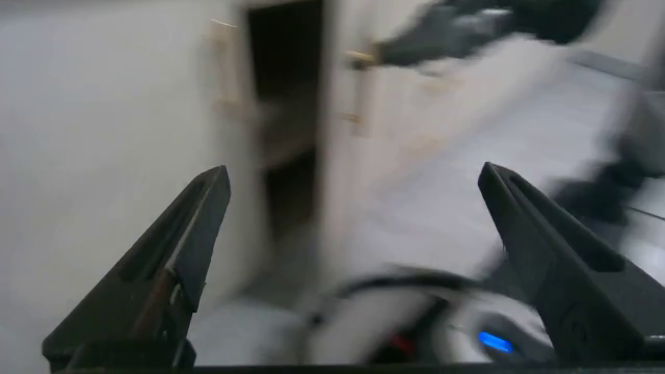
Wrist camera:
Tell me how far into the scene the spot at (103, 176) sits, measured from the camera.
Approx. 0.418 metres.
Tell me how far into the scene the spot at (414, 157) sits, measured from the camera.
Approx. 1.023 metres.
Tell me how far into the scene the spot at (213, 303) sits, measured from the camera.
Approx. 0.797 metres.
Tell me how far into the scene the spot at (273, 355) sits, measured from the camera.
Approx. 0.780 metres.
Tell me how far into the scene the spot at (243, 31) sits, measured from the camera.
Approx. 0.451 metres.
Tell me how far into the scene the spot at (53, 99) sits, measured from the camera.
Approx. 0.338 metres.
